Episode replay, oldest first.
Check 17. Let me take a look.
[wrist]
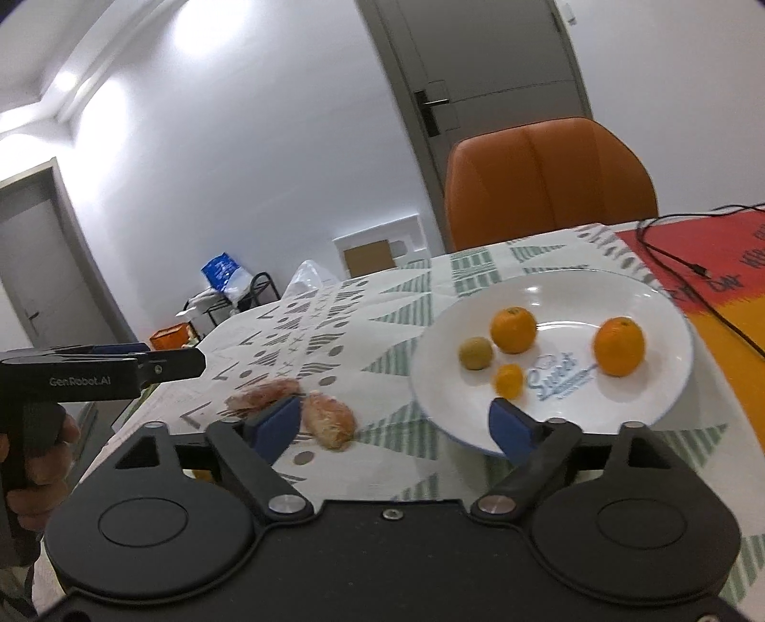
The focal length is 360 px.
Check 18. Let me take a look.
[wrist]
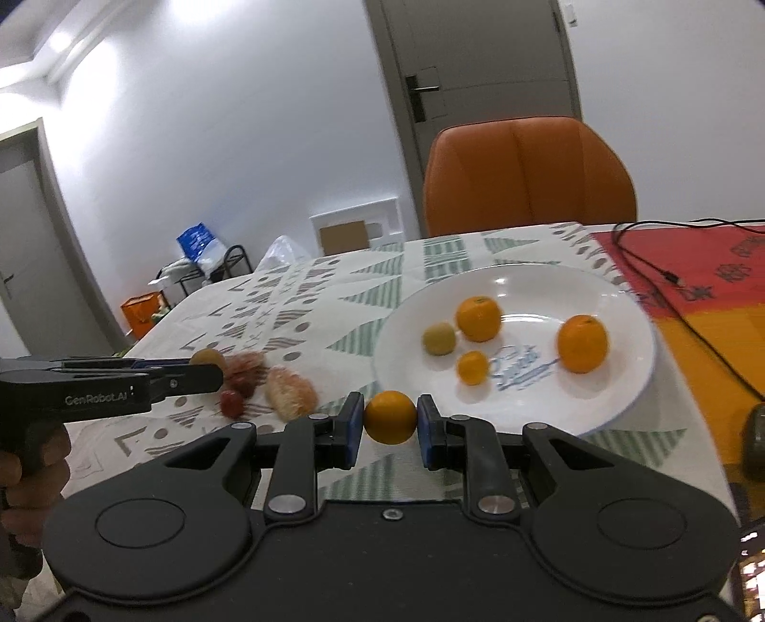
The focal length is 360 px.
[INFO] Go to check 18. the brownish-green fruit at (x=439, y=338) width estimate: 0.027 m
